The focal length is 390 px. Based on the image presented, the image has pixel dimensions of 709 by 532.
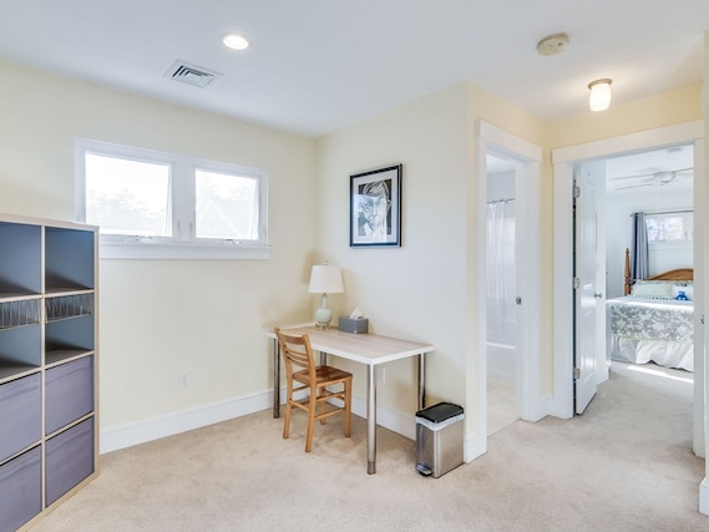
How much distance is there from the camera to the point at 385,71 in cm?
235

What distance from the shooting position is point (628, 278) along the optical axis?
6466mm

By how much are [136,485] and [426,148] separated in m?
2.68

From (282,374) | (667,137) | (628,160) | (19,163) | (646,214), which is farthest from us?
(646,214)

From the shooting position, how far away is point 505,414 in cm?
325

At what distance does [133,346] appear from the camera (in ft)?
8.59

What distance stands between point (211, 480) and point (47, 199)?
1.90m

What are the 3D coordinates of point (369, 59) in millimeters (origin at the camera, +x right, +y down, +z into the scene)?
(82, -1155, 2198)

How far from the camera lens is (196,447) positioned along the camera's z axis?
2.59 m

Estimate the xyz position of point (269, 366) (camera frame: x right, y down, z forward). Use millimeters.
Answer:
(-723, 859, 3329)

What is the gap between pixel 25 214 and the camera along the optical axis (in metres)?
2.21

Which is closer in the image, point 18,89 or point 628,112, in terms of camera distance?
point 18,89

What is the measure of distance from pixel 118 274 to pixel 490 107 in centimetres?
269

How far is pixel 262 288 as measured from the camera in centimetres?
329

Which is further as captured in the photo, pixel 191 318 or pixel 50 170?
pixel 191 318

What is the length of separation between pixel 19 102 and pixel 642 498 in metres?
4.04

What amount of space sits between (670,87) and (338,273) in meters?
2.56

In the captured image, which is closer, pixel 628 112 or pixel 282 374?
pixel 628 112

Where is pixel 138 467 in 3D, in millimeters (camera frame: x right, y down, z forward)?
(-1293, 1209, 2324)

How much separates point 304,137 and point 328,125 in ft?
1.25

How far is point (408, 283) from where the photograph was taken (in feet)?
9.31

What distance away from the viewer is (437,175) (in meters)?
2.63

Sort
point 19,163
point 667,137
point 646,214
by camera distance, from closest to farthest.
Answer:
1. point 19,163
2. point 667,137
3. point 646,214
